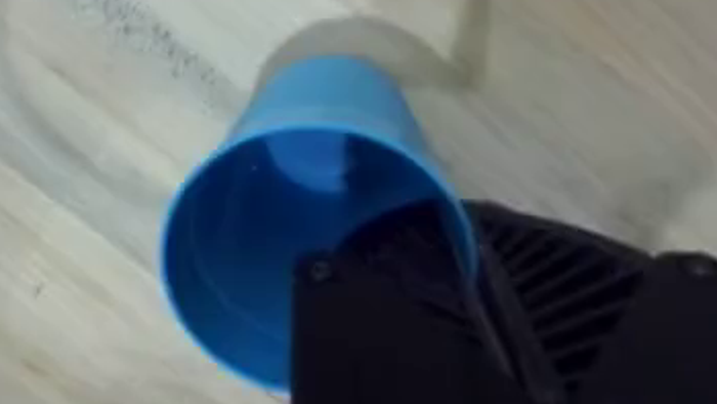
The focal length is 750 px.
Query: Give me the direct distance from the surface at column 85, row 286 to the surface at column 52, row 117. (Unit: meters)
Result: 0.074 meters
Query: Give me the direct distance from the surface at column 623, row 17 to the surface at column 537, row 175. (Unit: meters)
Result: 0.060 meters
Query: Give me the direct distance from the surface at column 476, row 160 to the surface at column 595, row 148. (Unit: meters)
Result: 0.041 meters
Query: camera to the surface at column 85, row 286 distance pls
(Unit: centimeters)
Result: 31.0 centimeters
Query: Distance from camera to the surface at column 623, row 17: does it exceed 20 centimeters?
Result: yep
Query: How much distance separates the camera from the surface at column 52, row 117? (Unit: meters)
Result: 0.285 meters
